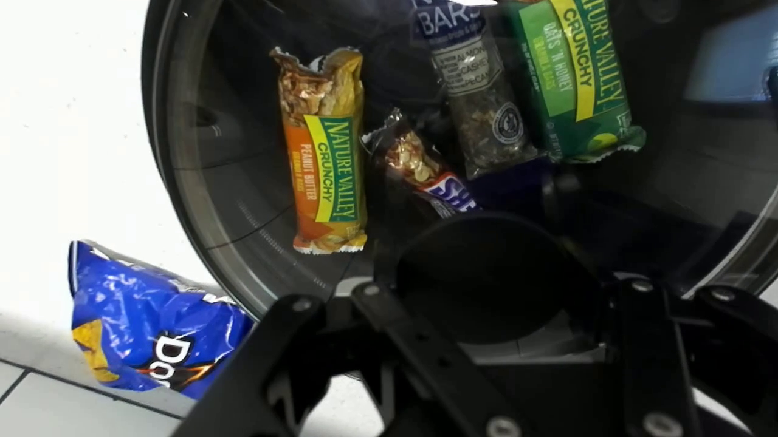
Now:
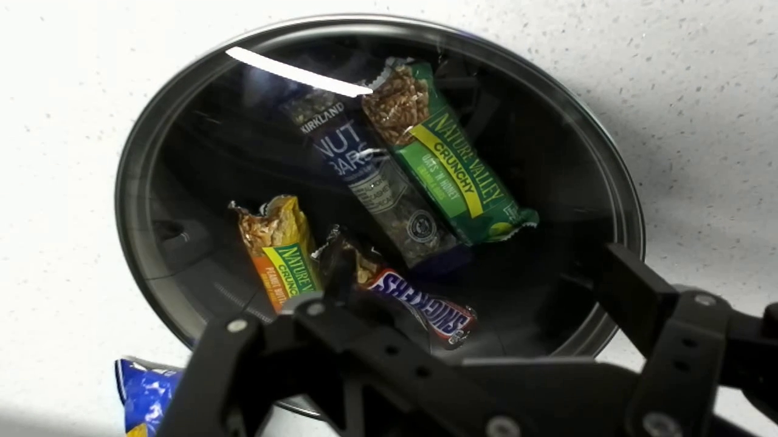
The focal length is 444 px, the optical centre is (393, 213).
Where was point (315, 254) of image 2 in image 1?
[366, 137]
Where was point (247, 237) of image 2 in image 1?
[287, 97]
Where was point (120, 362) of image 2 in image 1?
[76, 244]
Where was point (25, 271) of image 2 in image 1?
out of view
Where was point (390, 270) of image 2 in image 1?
[452, 175]
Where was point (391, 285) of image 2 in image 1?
[453, 191]
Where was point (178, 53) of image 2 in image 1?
out of view
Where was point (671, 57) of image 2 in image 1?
out of view
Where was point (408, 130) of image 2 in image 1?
out of view
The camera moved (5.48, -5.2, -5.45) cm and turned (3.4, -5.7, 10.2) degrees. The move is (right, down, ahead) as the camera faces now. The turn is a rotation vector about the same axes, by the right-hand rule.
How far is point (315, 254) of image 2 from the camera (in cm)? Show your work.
Match in image 1: (366, 137)
Lens distortion: small
With the camera's turn undone = (366, 137) rotated by (-3.4, 5.7, -10.2) degrees = (399, 166)
Shift in y = 166 - 254 = -88 px
Pixels from centre = 166 - 213 = -47 px
Depth = (focal length * move down - pixels from centre * move ahead) / shift = (444 * (-5.2) - (-47) * (-5.45)) / (-88) = (-2308.8 - 256.15) / (-88) = -2564.95 / (-88) = 29.1 cm
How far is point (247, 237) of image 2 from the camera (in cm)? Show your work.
Match in image 1: (287, 97)
Lens distortion: small
With the camera's turn undone = (287, 97) rotated by (-3.4, 5.7, -10.2) degrees = (318, 143)
Shift in y = 143 - 237 = -94 px
Pixels from centre = 143 - 213 = -70 px
Depth = (focal length * move down - pixels from centre * move ahead) / shift = (444 * (-5.2) - (-70) * (-5.45)) / (-94) = (-2308.8 - 381.5) / (-94) = -2690.3 / (-94) = 28.6 cm
